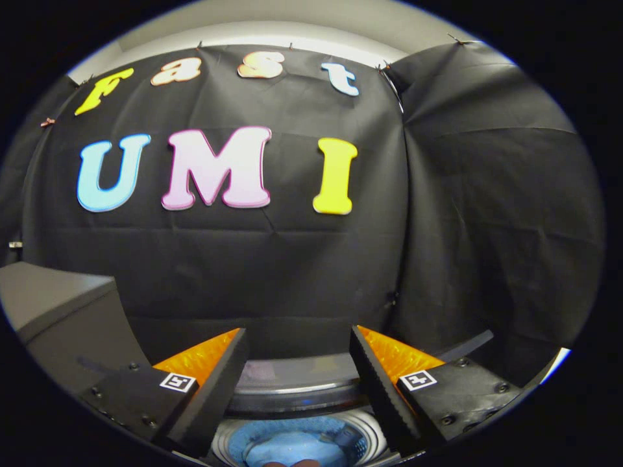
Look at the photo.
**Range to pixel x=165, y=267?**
44.4 centimetres

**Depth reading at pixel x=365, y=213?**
60.4 centimetres

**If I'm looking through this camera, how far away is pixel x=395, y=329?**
65.8 centimetres

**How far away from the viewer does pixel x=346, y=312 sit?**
59.4 centimetres

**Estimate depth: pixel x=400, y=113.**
64.4 centimetres

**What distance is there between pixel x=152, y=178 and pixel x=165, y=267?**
28.5 centimetres

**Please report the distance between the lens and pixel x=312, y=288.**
56.2 centimetres

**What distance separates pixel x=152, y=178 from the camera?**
42.6 centimetres

